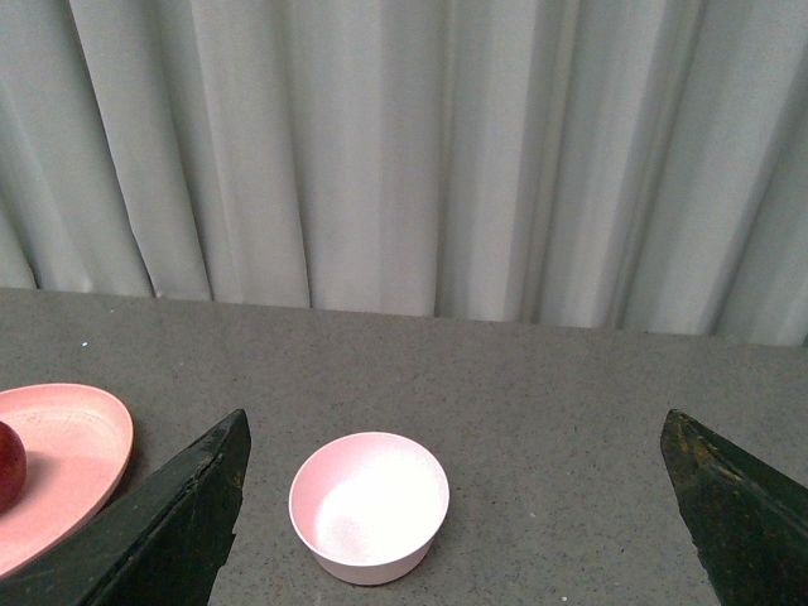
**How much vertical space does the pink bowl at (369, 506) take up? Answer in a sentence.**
The pink bowl at (369, 506) rises 1.7 inches from the table.

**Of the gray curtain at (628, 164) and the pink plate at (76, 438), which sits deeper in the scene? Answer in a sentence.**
In this photo, of the gray curtain at (628, 164) and the pink plate at (76, 438), the more distant one is the gray curtain.

